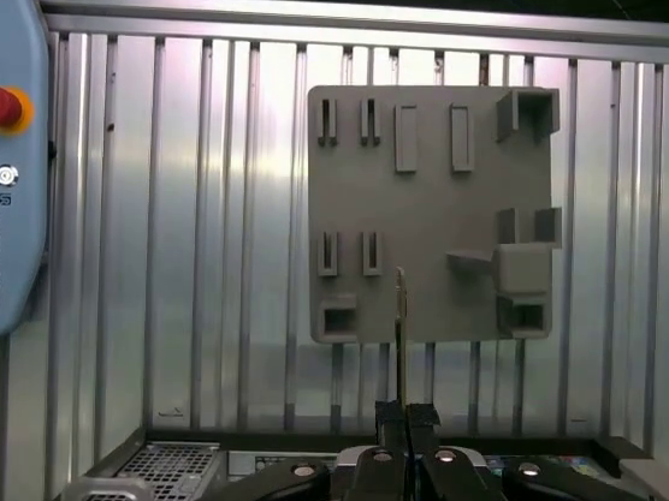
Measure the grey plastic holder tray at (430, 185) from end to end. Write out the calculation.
True size: about 21.6 cm
Endpoints: (434, 87), (434, 340)
Size in pixels = 340 - 87 = 253 px
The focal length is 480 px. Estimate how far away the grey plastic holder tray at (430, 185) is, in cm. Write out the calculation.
Depth = focal length * true size / size in pixels = 480 * 21.6 / 253 = 41.0 cm
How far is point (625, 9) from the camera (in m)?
1.278
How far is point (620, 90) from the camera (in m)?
0.423
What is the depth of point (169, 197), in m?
0.401
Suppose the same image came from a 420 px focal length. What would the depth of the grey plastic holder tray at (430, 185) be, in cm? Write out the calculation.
Depth = focal length * true size / size in pixels = 420 * 21.6 / 253 = 35.9 cm
